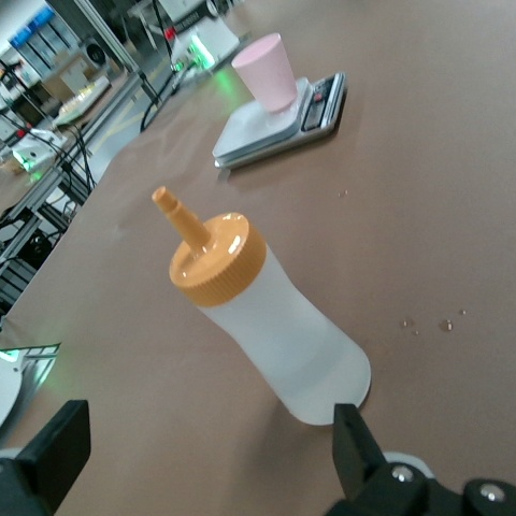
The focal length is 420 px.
> How big a vertical shift, in the gripper's own frame, aims the gripper at the bottle at (224, 266), in inches? No need to be exact. Positive means down.
-2
> Question for the scene: gripper goes 3in ahead in its facing direction — is the bottle at (224, 266) still beyond it? (Y/N)
N
